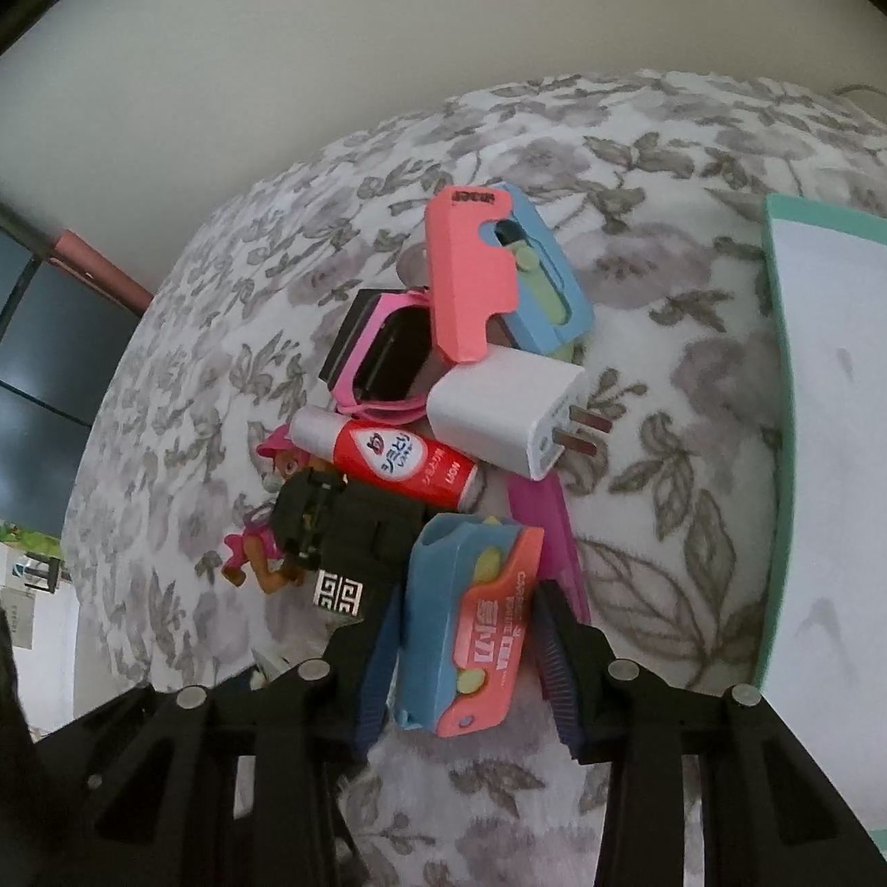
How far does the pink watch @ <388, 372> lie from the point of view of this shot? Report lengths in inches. About 7in.
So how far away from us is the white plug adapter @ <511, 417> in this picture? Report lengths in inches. I'd estimate 5in.
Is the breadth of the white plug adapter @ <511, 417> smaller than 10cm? yes
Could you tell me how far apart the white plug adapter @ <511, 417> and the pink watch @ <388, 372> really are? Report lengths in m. Estimated: 0.07m.
